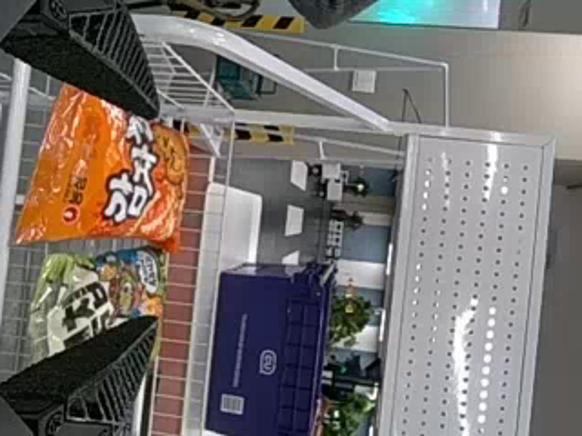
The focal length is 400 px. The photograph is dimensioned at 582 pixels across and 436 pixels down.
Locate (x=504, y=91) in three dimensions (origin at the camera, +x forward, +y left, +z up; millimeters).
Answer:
(2012, -1136, 673)

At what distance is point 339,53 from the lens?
2.153 meters

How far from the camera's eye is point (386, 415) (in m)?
0.513

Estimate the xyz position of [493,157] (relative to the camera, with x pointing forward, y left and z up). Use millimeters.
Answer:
(507, -270, 81)

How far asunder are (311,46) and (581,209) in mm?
2051

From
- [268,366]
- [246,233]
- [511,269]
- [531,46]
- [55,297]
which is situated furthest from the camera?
[531,46]

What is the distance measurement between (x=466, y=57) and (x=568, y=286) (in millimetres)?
1695

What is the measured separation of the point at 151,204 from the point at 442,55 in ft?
6.849

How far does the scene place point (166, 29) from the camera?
0.304 m

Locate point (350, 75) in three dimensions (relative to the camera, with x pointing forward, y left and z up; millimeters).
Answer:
(2150, -328, 788)

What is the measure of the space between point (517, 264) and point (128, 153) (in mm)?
484

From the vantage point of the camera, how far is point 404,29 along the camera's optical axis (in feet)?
6.947

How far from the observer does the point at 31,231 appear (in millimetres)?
346

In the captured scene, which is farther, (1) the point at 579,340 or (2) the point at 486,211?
(1) the point at 579,340

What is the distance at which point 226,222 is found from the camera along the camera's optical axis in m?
1.257

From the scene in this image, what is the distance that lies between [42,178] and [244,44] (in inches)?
8.22

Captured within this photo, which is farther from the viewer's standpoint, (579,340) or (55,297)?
(579,340)

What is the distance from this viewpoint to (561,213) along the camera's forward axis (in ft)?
8.991

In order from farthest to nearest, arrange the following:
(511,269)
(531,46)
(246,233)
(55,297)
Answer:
1. (531,46)
2. (246,233)
3. (511,269)
4. (55,297)

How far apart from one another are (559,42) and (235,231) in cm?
197.6

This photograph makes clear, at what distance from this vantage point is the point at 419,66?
2.093 meters

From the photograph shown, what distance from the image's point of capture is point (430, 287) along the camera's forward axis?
20.18 inches

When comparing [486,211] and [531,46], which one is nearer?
[486,211]
